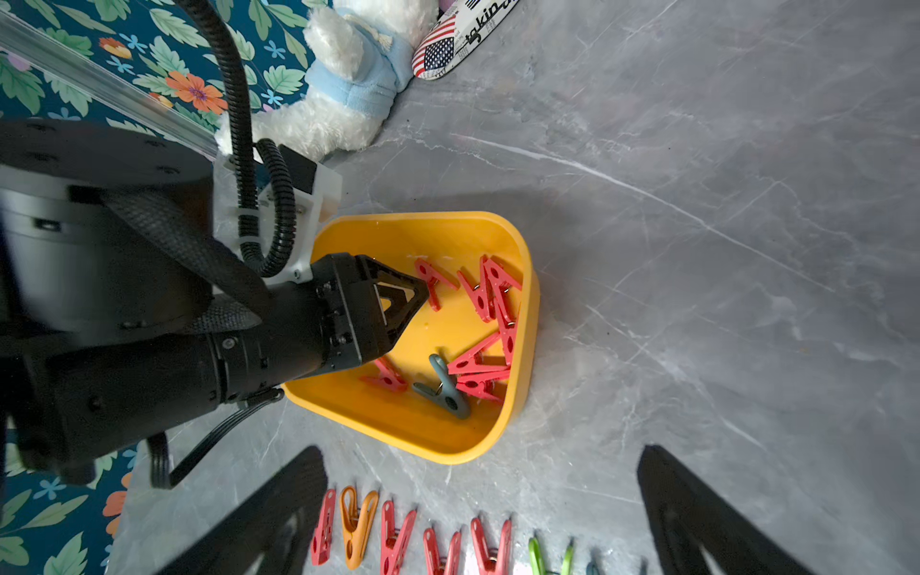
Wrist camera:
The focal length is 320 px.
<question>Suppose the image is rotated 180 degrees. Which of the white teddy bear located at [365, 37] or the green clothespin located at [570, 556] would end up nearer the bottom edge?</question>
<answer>the white teddy bear</answer>
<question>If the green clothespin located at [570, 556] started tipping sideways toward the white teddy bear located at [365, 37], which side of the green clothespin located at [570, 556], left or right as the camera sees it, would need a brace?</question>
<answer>left</answer>
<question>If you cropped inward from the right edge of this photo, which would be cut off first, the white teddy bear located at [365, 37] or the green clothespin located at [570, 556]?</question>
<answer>the green clothespin</answer>
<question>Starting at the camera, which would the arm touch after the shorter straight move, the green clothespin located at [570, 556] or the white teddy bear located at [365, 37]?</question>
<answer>the green clothespin</answer>
